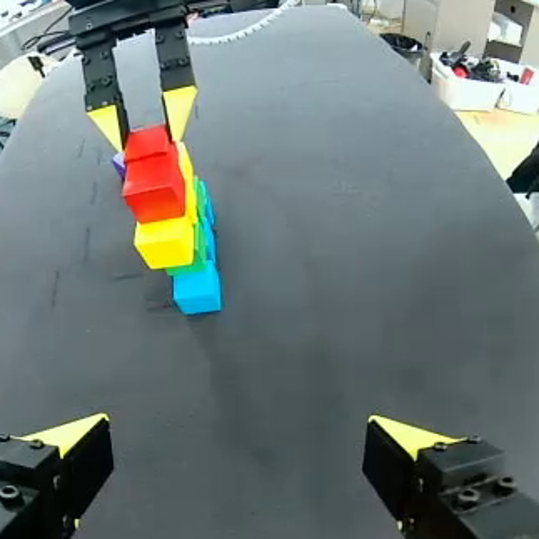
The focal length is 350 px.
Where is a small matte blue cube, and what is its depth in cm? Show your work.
Location: (196, 292)
Edge pixels: (175, 292), (219, 285)
Apparent span = sqrt((219 - 175)**2 + (292 - 285)**2) = 45 px
True span ~ 3.3 cm
Distance from the camera = focal length * true span / apparent span = 350 * 3.3 / 45 = 25.7 cm
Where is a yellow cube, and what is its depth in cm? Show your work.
Location: (162, 242)
Edge pixels: (139, 250), (194, 236)
Apparent span = sqrt((194 - 139)**2 + (250 - 236)**2) = 57 px
True span ~ 3.5 cm
Distance from the camera = focal length * true span / apparent span = 350 * 3.5 / 57 = 21.5 cm
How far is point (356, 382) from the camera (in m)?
0.237
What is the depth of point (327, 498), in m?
0.203
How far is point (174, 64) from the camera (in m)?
0.189
